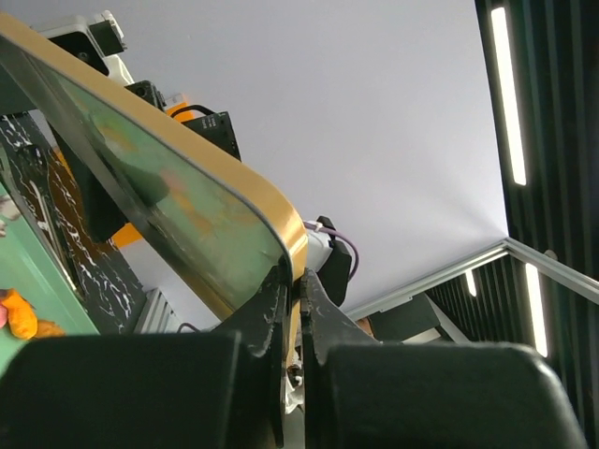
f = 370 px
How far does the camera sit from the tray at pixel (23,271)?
49 centimeters.
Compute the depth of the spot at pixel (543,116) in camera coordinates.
231 centimeters.
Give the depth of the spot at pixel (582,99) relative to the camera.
201 centimeters.
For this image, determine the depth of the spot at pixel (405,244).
99 centimeters.
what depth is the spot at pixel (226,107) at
79 centimeters.
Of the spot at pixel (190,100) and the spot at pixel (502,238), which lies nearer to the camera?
The spot at pixel (190,100).
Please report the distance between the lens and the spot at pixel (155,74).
75 centimeters.
